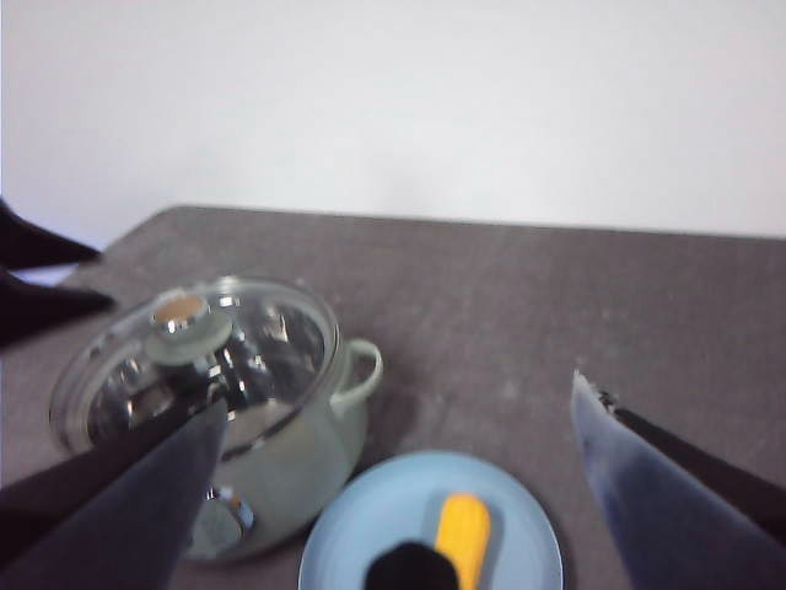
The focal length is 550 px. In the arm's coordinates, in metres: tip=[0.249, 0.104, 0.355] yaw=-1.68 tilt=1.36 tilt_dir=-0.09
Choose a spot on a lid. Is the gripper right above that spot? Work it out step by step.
Lid: at (247, 341)
Where the gripper would land: below the picture
Error right in the picture ~ -0.179 m
Error up in the picture ~ 0.339 m
Picture right, in the arm's axes = (cos(yaw), sin(yaw)) = (cos(-1.68), sin(-1.68)) = (-0.109, -0.994)
Picture up, in the arm's axes = (-sin(yaw), cos(yaw)) = (0.994, -0.109)
Move = error right * picture right + error up * picture up = -0.179 * (-0.109, -0.994) + 0.339 * (0.994, -0.109) = (0.356, 0.141) m
Target = tip + move = (0.249, 0.104) + (0.356, 0.141) = (0.605, 0.245) m
Distance to move = sqrt(0.356**2 + 0.141**2) = 0.383 m
Lined up (within 0.02 m)? 0.383 >= 0.02, so no
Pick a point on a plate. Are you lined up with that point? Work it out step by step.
Plate: at (391, 507)
Where the gripper would land: below the picture
Error right in the picture ~ -0.043 m
Error up in the picture ~ 0.201 m
Picture right, in the arm's axes = (cos(yaw), sin(yaw)) = (cos(-1.68), sin(-1.68)) = (-0.109, -0.994)
Picture up, in the arm's axes = (-sin(yaw), cos(yaw)) = (0.994, -0.109)
Move = error right * picture right + error up * picture up = -0.043 * (-0.109, -0.994) + 0.201 * (0.994, -0.109) = (0.204, 0.021) m
Target = tip + move = (0.249, 0.104) + (0.204, 0.021) = (0.453, 0.125) m
Distance to move = sqrt(0.204**2 + 0.021**2) = 0.205 m
Lined up (within 0.02 m)? 0.205 >= 0.02, so no
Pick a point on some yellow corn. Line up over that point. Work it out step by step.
Yellow corn: at (464, 521)
Where the gripper would land: below the picture
Error right in the picture ~ 0.017 m
Error up in the picture ~ 0.162 m
Picture right, in the arm's axes = (cos(yaw), sin(yaw)) = (cos(-1.68), sin(-1.68)) = (-0.109, -0.994)
Picture up, in the arm's axes = (-sin(yaw), cos(yaw)) = (0.994, -0.109)
Move = error right * picture right + error up * picture up = 0.017 * (-0.109, -0.994) + 0.162 * (0.994, -0.109) = (0.159, -0.035) m
Target = tip + move = (0.249, 0.104) + (0.159, -0.035) = (0.408, 0.069) m
Distance to move = sqrt(0.159**2 + (-0.035)**2) = 0.163 m
Already lined up (within 0.02 m)? 0.163 >= 0.02, so no
